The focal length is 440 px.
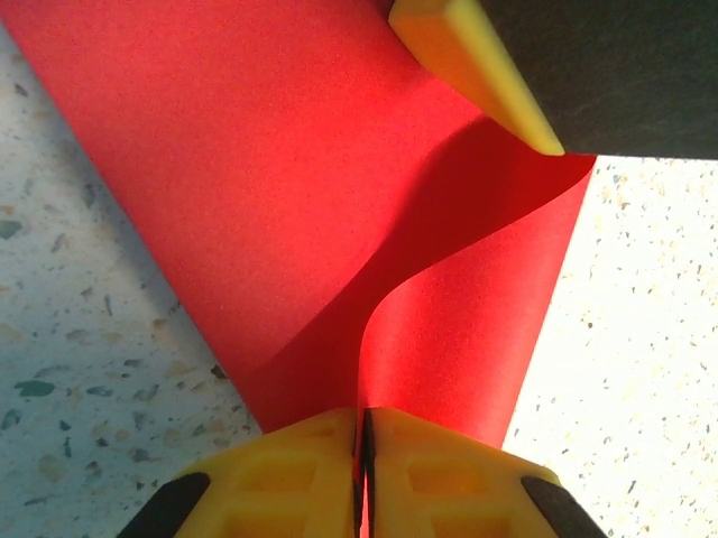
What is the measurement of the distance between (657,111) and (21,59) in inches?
3.68

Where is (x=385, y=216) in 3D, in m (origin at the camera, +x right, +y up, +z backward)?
(0.006, 0.011, -0.096)

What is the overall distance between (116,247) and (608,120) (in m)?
0.082

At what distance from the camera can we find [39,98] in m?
0.067

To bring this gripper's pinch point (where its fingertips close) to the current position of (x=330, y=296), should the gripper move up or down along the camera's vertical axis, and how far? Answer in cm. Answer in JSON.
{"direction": "up", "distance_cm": 2.8}

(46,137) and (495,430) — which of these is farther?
(495,430)

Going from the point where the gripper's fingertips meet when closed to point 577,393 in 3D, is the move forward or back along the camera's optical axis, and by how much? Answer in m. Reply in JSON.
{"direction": "forward", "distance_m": 0.042}

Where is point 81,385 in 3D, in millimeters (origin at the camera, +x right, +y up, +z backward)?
(-48, -20, -75)

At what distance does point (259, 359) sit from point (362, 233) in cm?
3.4

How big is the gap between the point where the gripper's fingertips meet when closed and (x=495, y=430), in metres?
0.044

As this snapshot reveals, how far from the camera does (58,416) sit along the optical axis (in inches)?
2.91

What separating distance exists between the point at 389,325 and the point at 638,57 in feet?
0.218

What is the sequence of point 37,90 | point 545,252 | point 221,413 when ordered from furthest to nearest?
1. point 545,252
2. point 221,413
3. point 37,90

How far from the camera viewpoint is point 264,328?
0.285 feet

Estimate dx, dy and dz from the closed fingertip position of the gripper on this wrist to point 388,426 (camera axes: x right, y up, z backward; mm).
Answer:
(4, 6, 15)

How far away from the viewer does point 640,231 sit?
5.42 inches

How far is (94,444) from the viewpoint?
0.077 m

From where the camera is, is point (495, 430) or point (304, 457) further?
point (495, 430)

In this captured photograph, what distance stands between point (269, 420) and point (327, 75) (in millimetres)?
70

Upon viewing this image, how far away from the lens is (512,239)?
0.361 ft

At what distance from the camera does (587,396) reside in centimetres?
13.8

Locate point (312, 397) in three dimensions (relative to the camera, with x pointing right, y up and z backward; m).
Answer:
(-0.010, -0.028, -0.094)

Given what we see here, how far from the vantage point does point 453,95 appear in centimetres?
9.8

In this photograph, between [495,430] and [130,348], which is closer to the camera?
[130,348]

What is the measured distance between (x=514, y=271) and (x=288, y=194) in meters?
0.061

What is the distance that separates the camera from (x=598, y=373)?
13.9cm

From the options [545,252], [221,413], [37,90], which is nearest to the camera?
[37,90]
